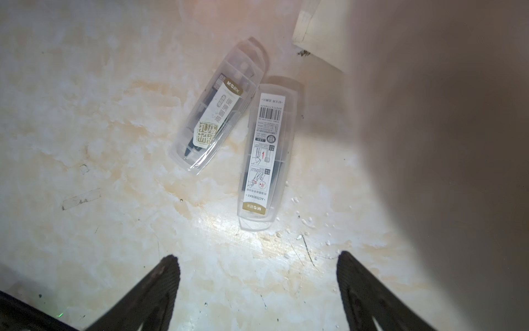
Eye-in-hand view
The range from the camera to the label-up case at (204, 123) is 7.5 inches.
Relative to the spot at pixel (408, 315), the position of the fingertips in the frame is higher.
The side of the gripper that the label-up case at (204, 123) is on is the left.
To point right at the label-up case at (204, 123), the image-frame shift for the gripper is up.
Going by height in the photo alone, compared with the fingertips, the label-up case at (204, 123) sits higher.
